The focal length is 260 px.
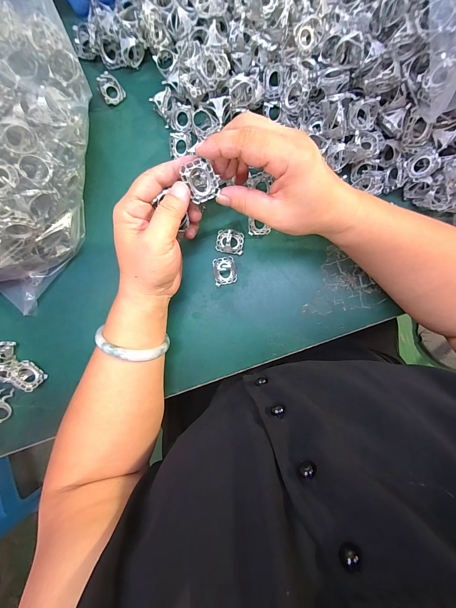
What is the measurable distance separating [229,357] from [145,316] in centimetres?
11.1

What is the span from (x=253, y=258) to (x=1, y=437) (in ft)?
1.165

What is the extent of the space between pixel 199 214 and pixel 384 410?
0.212 metres

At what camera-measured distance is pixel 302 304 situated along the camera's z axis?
297 millimetres

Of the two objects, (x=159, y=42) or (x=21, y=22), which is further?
(x=159, y=42)

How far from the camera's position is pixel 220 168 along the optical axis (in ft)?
0.708

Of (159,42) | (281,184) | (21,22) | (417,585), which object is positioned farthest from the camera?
(159,42)

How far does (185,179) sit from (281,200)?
78 millimetres

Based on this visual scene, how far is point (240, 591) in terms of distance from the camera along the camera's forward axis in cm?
12.9

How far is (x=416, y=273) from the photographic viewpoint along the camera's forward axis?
230 millimetres

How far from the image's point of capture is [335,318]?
29.3cm

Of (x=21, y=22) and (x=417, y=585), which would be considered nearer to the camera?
(x=417, y=585)

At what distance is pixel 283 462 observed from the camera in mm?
167

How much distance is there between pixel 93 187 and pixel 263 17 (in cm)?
24.5

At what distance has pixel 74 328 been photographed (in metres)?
0.312

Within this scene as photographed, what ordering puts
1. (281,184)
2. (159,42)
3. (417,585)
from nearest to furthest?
(417,585) < (281,184) < (159,42)

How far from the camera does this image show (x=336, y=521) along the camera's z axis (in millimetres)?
140

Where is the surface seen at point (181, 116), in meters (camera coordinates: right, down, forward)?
(-0.054, -0.221, 0.308)

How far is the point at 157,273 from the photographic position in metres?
0.209

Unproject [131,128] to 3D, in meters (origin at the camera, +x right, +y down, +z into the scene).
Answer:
(-0.115, -0.208, 0.311)

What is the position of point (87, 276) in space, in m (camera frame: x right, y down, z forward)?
(-0.166, -0.033, 0.308)

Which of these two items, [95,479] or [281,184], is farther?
[95,479]

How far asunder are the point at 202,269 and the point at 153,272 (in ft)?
0.327
